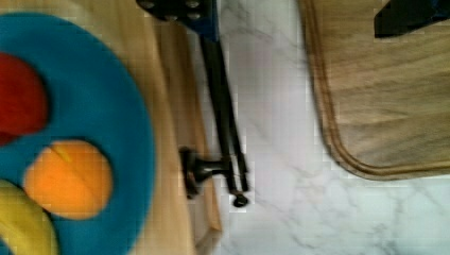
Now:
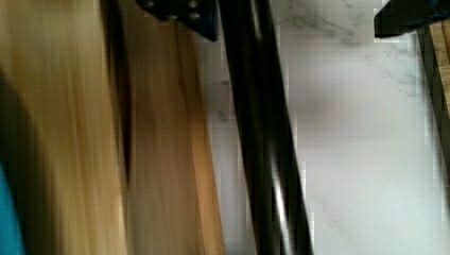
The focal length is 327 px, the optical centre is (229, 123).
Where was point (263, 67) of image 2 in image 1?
[215, 57]
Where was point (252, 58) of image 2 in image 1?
[210, 53]
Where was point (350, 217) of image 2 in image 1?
[269, 132]
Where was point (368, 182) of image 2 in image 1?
[278, 114]
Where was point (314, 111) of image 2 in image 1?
[251, 78]
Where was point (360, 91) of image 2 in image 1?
[274, 67]
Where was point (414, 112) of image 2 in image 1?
[300, 77]
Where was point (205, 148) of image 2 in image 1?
[194, 98]
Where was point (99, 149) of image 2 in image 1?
[156, 85]
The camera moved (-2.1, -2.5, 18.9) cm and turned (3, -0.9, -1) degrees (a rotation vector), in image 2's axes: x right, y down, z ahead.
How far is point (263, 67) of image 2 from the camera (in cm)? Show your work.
Same point in image 1: (215, 57)
Lens distortion: small
With the camera's turn undone = (215, 57) rotated by (-3, 0.9, 1) degrees = (221, 74)
Parallax in x = 221 - 263 = -42 px
Pixels from centre = 221 - 229 = -8 px
Depth = (focal length * move right - pixels from centre * move ahead) / parallax = (327 * (-2.1) - (-8) * 18.9) / (-42) = (-686.7 - (-151.2)) / (-42) = -535.5 / (-42) = 12.8 cm
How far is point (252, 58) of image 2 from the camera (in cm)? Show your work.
Same point in image 1: (210, 53)
Lens distortion: small
With the camera's turn undone = (210, 53) rotated by (-3, 0.9, 1) degrees = (216, 70)
Parallax in x = 216 - 252 = -36 px
Pixels from centre = 216 - 229 = -13 px
Depth = (focal length * move right - pixels from centre * move ahead) / parallax = (327 * (-2.1) - (-13) * 18.9) / (-36) = (-686.7 - (-245.7)) / (-36) = -441 / (-36) = 12.2 cm
